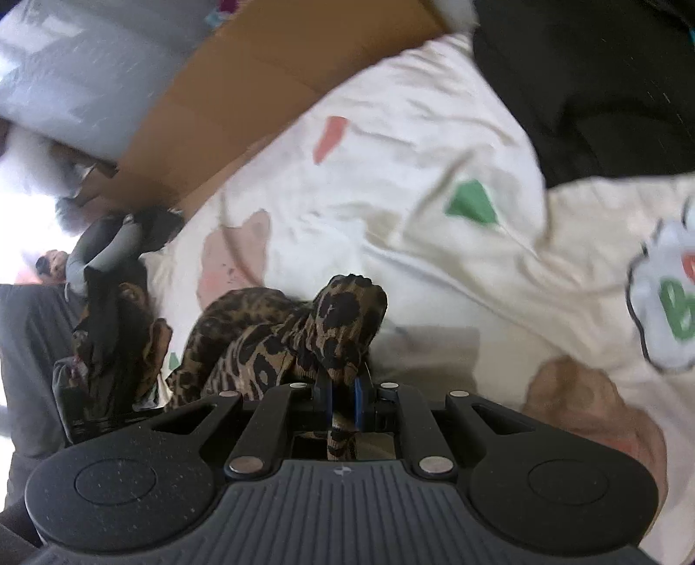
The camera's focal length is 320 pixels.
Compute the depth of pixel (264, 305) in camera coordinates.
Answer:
about 32 centimeters
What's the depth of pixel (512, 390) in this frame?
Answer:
about 19 centimeters
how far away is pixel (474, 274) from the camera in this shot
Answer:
about 22 centimeters
